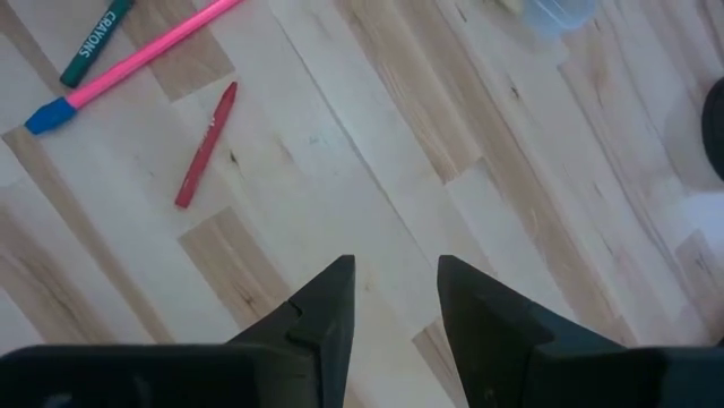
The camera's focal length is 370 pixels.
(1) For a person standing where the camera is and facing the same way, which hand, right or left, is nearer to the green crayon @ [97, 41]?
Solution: Left.
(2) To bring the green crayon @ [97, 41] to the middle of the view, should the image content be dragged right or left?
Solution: Right.
